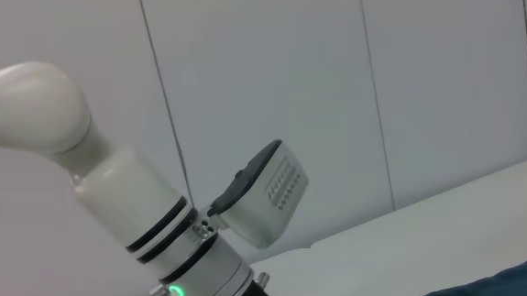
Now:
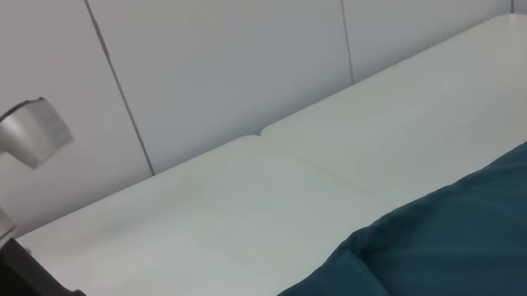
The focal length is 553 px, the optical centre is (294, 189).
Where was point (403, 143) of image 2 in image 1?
[444, 249]
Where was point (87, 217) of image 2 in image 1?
out of view
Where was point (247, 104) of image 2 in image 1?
[300, 220]
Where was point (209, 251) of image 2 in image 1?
out of view
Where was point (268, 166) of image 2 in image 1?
[318, 268]
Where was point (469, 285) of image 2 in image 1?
out of view
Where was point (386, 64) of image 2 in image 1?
[425, 196]
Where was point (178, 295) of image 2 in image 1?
out of view
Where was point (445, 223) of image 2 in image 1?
out of view
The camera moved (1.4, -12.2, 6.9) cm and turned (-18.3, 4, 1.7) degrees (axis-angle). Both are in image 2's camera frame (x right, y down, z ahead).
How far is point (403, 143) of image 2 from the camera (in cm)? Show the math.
Match in image 1: (444, 249)
Lens distortion: small
Without the rotation = (444, 249) rotated by (18.3, -4, -1.7) degrees = (404, 67)
Shift in y = 67 - 143 = -76 px
Pixels from centre = 67 - 189 = -122 px
Depth = (focal length * move down - pixels from centre * move ahead) / shift = (553 * (-12.2) - (-122) * 6.9) / (-76) = (-6746.6 - (-841.8)) / (-76) = -5904.8 / (-76) = 77.7 cm
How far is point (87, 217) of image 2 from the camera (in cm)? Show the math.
Match in image 1: out of view, so can't triangulate
Depth by eye: about 76.6 cm
